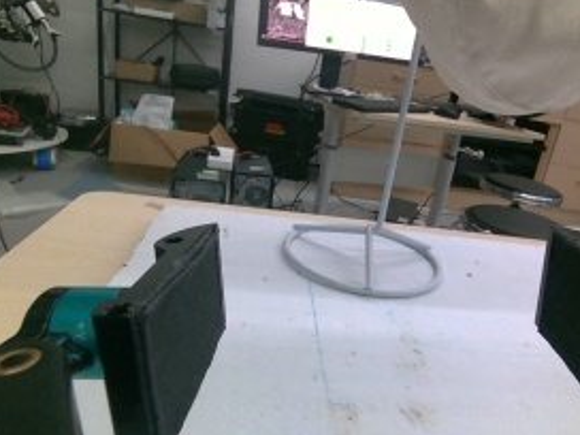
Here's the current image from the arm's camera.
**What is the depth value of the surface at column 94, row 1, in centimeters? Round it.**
Somewhere near 292 centimeters.

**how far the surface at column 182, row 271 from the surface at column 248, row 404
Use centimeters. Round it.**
It's about 16 centimeters.

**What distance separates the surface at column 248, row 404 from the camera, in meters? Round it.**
Roughly 0.23 meters.

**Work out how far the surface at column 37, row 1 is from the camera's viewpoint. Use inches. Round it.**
102 inches.

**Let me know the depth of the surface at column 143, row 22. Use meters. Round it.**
That's 3.09 meters.

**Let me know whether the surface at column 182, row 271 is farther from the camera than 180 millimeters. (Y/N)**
N

